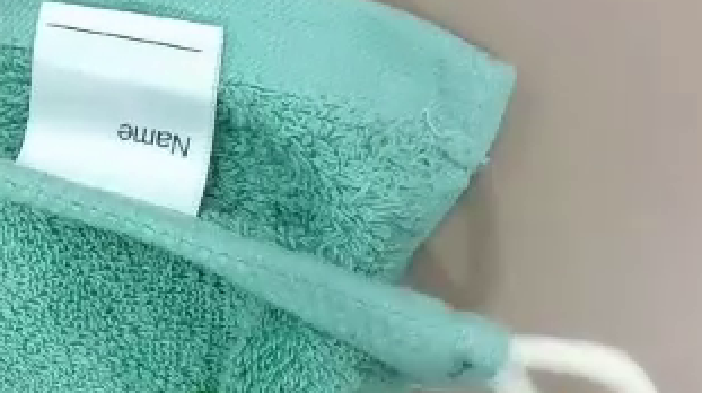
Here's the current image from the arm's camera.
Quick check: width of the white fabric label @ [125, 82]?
Approximately 31 millimeters.
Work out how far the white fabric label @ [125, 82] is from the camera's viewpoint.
Close to 130 millimeters.
